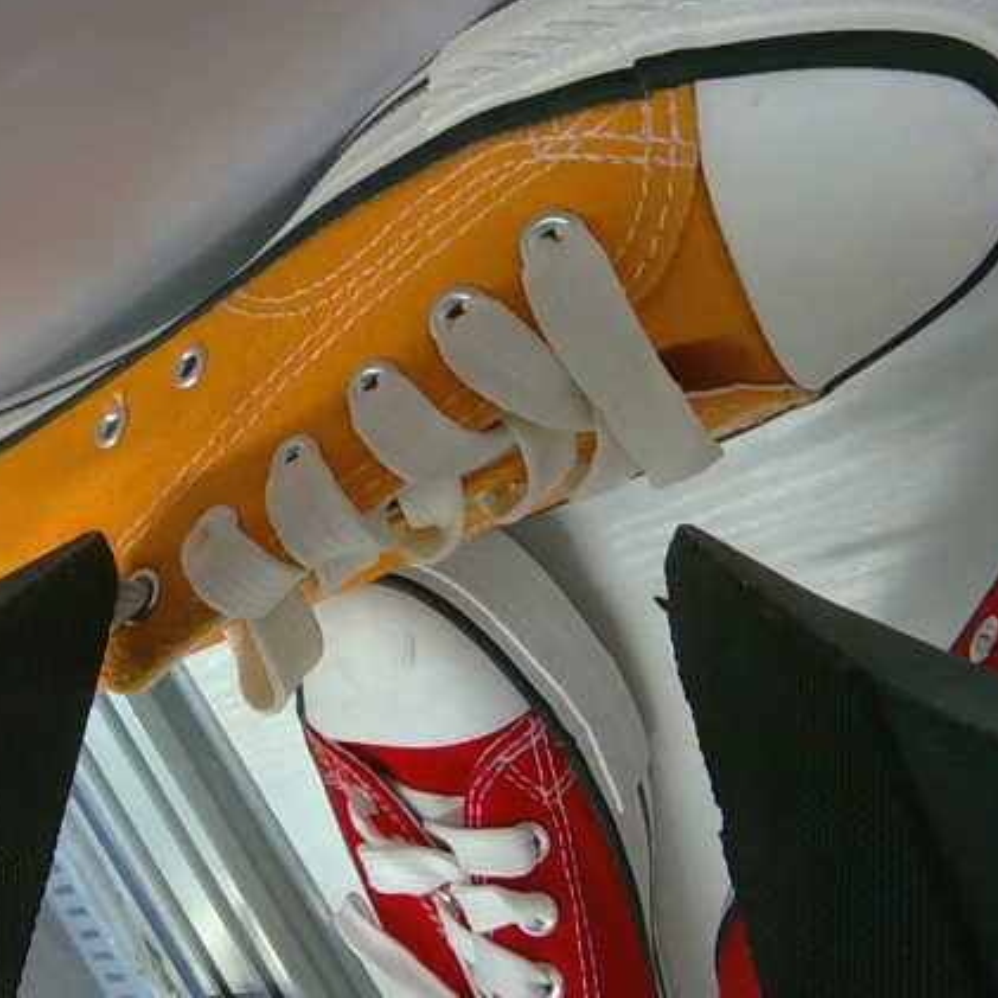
Question: If a flash went off at the camera, which object would its light reach last, the orange shoe @ 676,190 or the red shoe @ 477,738?
Answer: the red shoe

Question: Sweeping your eyes across this photo in one direction, from which side, right or left, should you start so that the red shoe @ 477,738 is seen before the orange shoe @ 676,190?
Answer: left

Question: If the red shoe @ 477,738 and the orange shoe @ 676,190 were towed in a line straight toward the camera, would the orange shoe @ 676,190 be in front?
Answer: yes

Question: If a level laser beam moves upward across the image from its bottom, which of the orange shoe @ 676,190 or the red shoe @ 477,738 does it cross first?
Answer: the red shoe

Question: Which of the two gets the smaller horizontal pixel coordinate, the orange shoe @ 676,190 or the red shoe @ 477,738?
Answer: the red shoe

